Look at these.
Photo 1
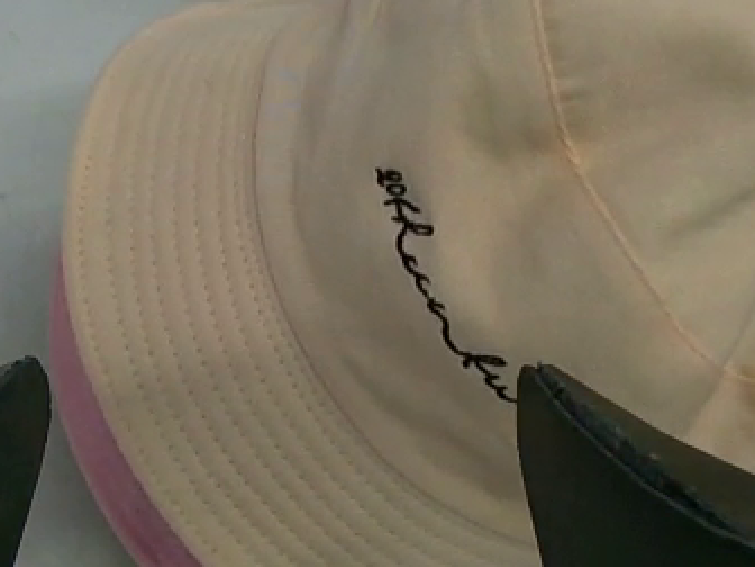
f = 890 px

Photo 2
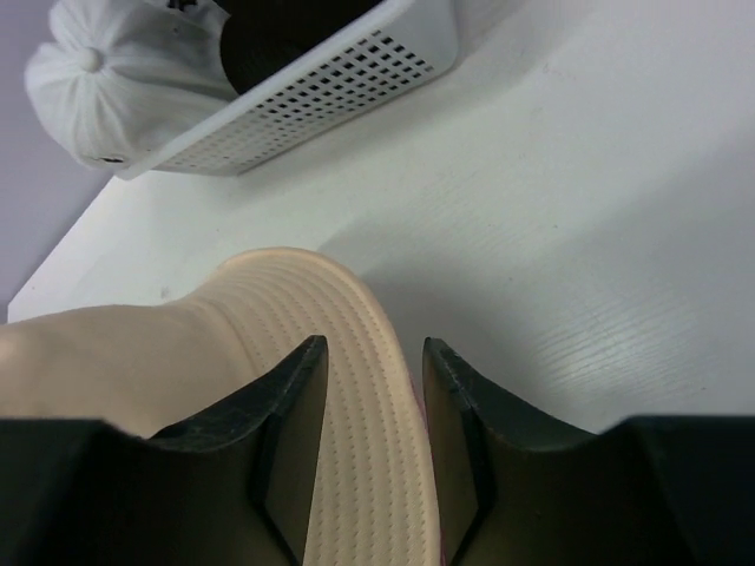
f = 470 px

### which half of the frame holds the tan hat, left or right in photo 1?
right

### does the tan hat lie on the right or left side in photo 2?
left

